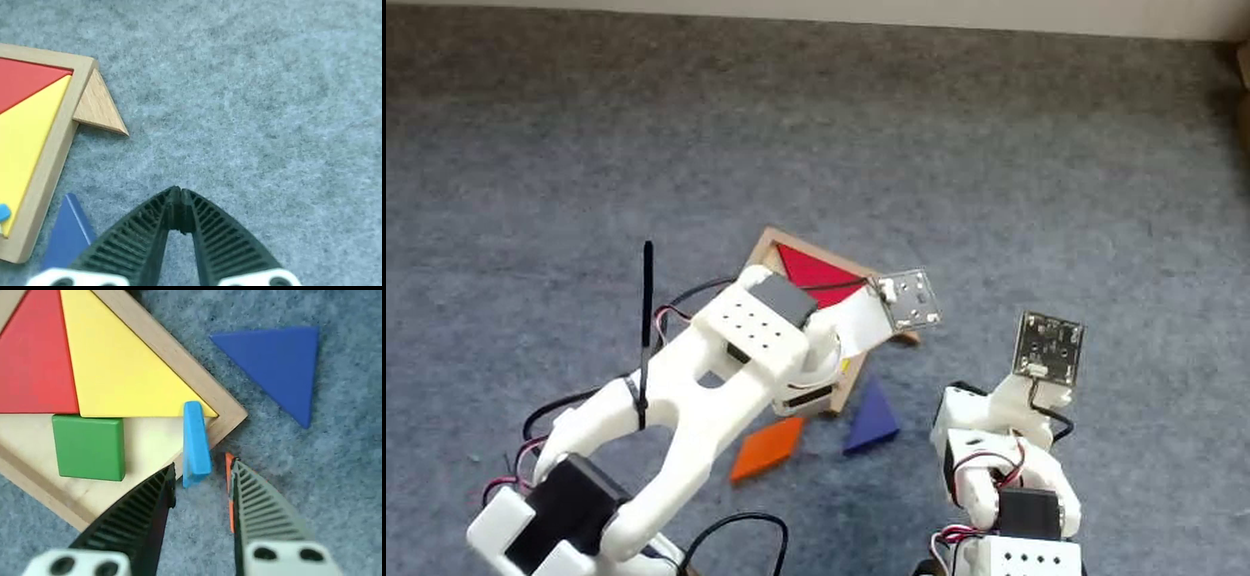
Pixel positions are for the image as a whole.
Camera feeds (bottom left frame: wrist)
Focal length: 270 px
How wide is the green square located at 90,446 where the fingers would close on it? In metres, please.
0.037 m
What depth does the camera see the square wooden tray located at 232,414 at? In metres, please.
0.130 m
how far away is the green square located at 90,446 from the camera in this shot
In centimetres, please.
14.3 cm
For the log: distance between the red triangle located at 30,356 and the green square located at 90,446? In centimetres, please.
5.1 cm
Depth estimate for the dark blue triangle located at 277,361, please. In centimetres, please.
12.0 cm
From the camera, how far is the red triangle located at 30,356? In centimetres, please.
12.9 cm
